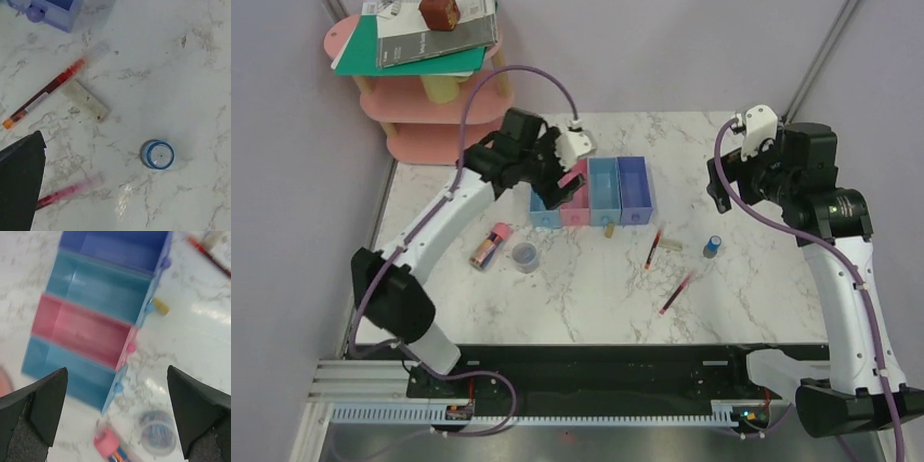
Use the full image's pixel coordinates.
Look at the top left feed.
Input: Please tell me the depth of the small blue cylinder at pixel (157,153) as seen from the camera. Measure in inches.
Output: It's about 15.5 in away.
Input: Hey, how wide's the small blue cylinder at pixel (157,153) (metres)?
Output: Maybe 0.035 m.
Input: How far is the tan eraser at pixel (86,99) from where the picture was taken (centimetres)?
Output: It's 44.3 cm away.
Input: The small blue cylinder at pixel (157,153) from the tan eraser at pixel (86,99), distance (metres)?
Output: ~0.107 m
